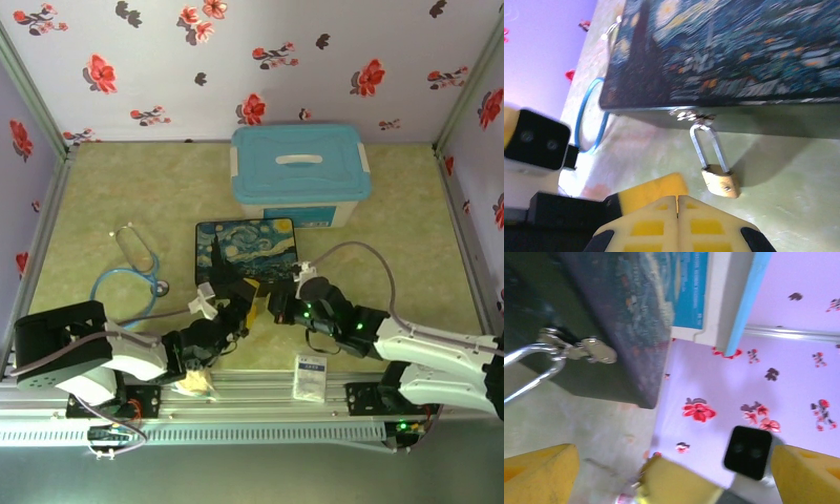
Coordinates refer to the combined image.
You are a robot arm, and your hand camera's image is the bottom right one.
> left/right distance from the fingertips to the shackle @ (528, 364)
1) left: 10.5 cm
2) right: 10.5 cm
1
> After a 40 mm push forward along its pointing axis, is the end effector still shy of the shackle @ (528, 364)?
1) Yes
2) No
1
